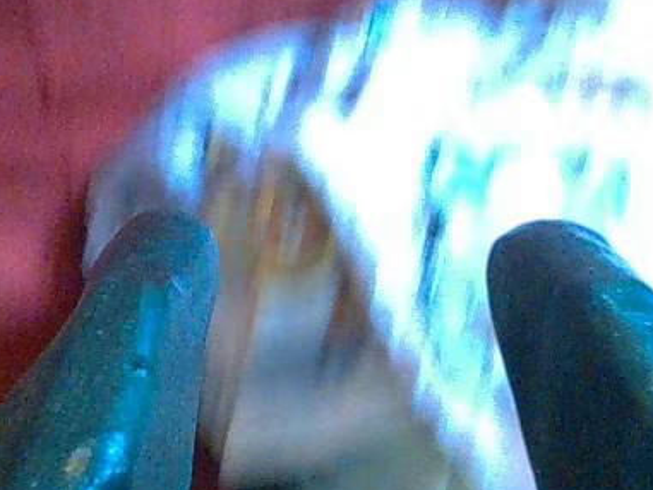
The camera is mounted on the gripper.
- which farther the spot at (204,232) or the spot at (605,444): The spot at (204,232)
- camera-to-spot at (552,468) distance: 8.5 cm
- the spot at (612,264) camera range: 8.3 cm
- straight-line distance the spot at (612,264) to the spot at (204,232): 5.7 cm
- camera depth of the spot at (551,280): 8.6 cm
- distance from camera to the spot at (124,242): 9.3 cm
